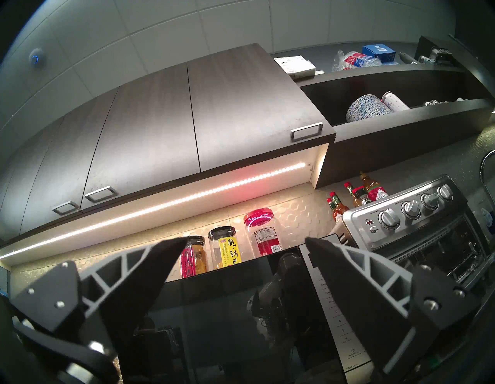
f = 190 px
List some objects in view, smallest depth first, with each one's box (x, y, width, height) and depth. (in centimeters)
- black microwave: [119, 245, 253, 139], 32.1 cm
- jar with black lid: [208, 226, 33, 43], 58.3 cm
- hot sauce bottle: [360, 171, 28, 30], 65.1 cm
- jar with red lid: [244, 208, 39, 49], 66.1 cm
- dark wood cabinet: [82, 63, 118, 146], 71.0 cm
- dark wood cabinet: [187, 44, 148, 127], 72.0 cm
- white cylindrical can: [381, 91, 29, 21], 77.8 cm
- white box: [274, 56, 42, 24], 86.9 cm
- blue box: [362, 44, 34, 19], 96.4 cm

